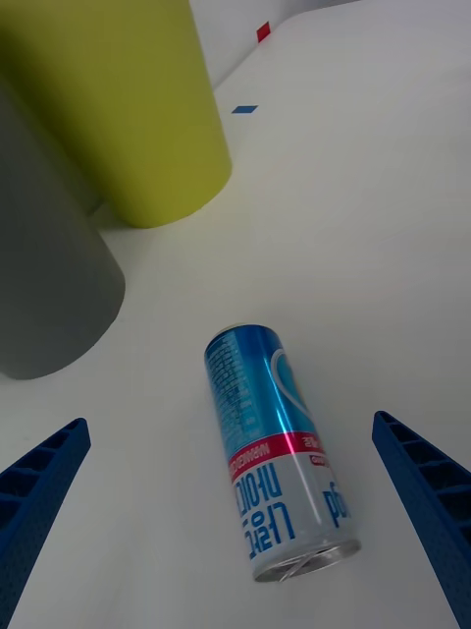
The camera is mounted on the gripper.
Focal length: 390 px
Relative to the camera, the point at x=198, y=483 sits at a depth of 24.2cm.
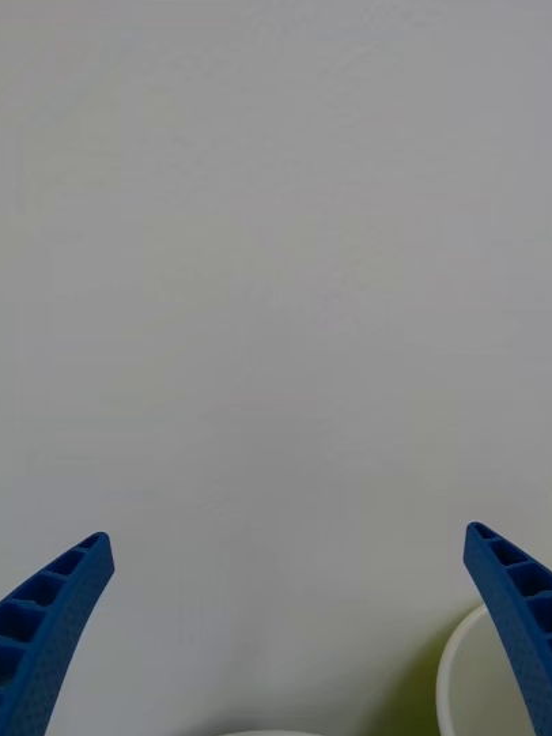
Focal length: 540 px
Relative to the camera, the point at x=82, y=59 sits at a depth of 16.3cm.
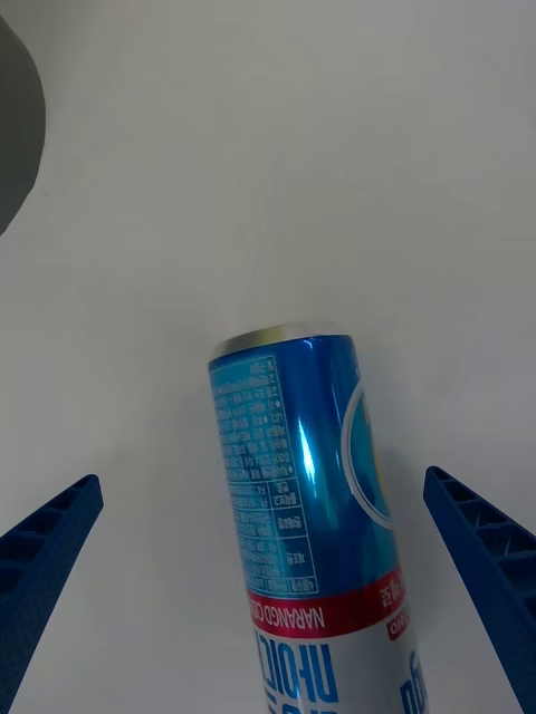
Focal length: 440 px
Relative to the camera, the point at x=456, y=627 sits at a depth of 16.0cm.
